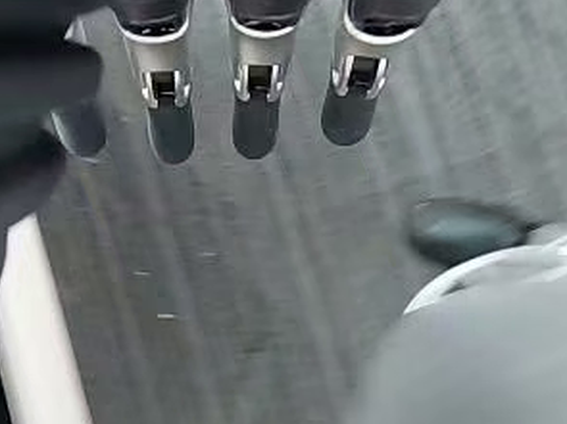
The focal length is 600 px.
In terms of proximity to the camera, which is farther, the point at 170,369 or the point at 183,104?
the point at 170,369

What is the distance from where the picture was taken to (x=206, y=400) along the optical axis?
0.671 meters

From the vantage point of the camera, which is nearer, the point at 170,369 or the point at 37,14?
the point at 37,14

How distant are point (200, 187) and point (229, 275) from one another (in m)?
0.103

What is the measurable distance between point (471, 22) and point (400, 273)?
24.3 centimetres

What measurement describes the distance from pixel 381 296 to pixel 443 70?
0.224 metres

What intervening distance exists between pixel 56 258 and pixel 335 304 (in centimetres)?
34.2

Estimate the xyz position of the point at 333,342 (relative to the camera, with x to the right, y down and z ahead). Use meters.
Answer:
(0.050, 0.136, 0.631)

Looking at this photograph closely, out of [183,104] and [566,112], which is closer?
[183,104]

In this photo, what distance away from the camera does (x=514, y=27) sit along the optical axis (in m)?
0.587

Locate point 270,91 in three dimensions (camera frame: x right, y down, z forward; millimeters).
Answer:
(-4, -34, 176)

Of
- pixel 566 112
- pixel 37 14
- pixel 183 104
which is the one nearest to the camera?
pixel 37 14

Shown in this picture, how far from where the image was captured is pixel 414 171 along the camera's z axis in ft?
1.992

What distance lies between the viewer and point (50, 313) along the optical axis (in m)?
0.663

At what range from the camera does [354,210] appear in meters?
0.621

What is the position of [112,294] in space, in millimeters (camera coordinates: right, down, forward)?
(-204, 99, 697)

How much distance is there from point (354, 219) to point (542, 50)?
22.2 cm

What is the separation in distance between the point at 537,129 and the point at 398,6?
0.503 m

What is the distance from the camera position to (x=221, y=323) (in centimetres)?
66.2

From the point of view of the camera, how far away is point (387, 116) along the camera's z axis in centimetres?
61.1

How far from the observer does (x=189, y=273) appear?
0.670 meters

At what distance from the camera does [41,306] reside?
2.140 feet

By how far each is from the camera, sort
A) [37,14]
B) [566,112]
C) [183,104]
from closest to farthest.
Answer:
[37,14] < [183,104] < [566,112]
